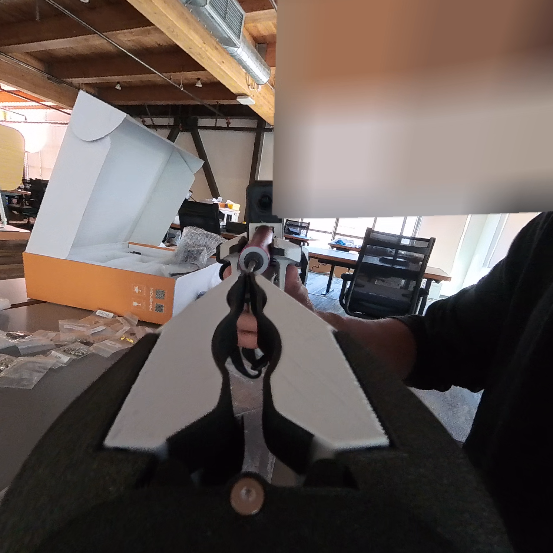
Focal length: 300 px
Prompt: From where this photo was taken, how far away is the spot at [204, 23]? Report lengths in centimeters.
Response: 326

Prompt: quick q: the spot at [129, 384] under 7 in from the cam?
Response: yes

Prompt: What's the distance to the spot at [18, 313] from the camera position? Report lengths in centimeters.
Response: 45

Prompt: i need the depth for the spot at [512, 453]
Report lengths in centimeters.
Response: 23

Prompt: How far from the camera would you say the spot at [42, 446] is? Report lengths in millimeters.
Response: 56

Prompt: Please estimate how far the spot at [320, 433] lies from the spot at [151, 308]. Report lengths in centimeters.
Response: 48

